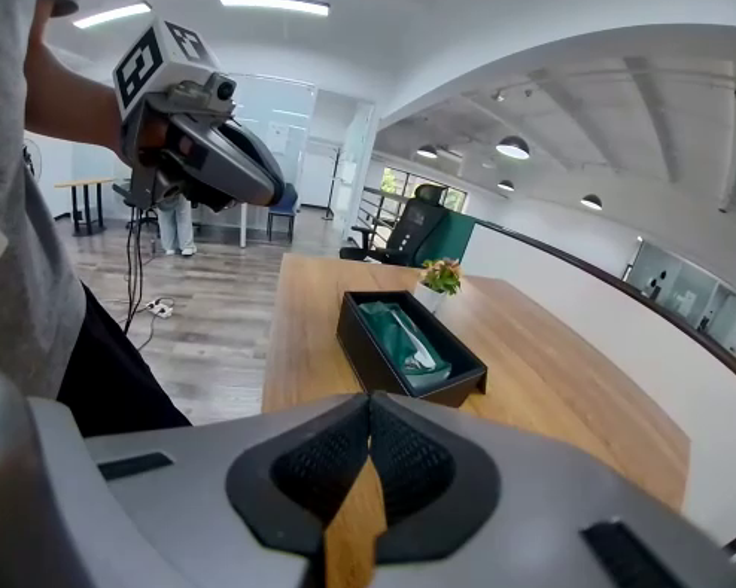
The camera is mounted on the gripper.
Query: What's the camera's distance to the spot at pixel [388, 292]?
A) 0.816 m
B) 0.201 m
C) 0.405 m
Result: C)
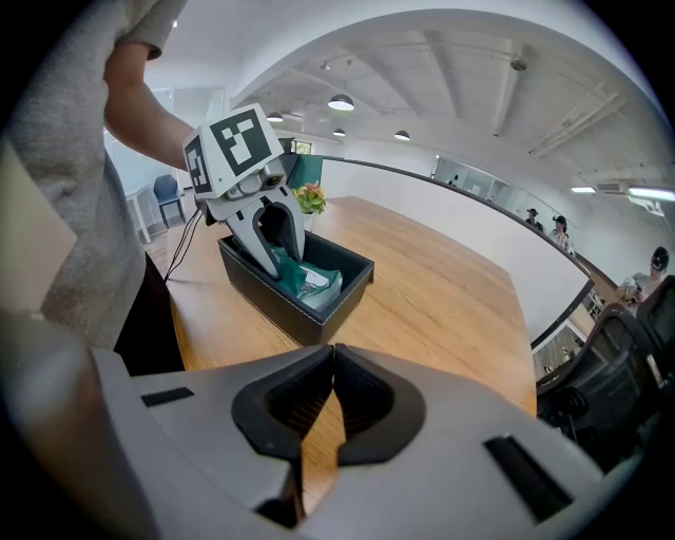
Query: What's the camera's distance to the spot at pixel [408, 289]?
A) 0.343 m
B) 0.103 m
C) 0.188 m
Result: A)
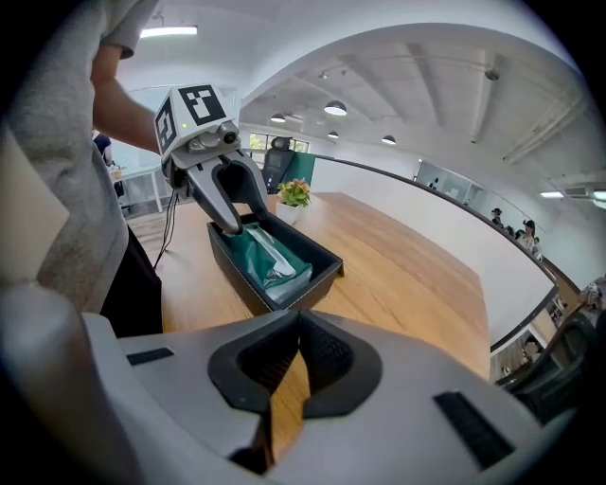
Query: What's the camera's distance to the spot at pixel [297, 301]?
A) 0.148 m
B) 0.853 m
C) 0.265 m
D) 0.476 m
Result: A)
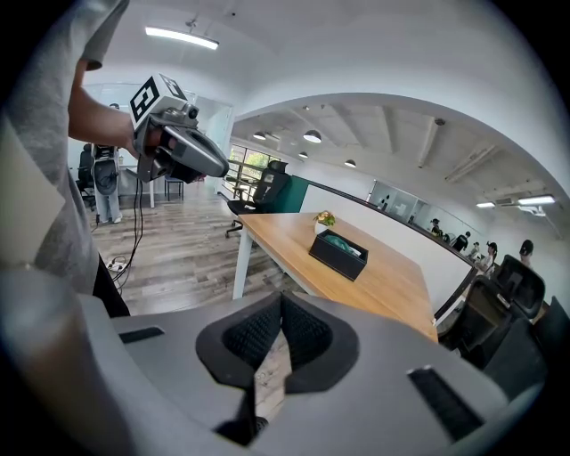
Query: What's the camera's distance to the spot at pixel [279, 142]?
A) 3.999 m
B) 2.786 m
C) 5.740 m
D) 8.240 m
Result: C)
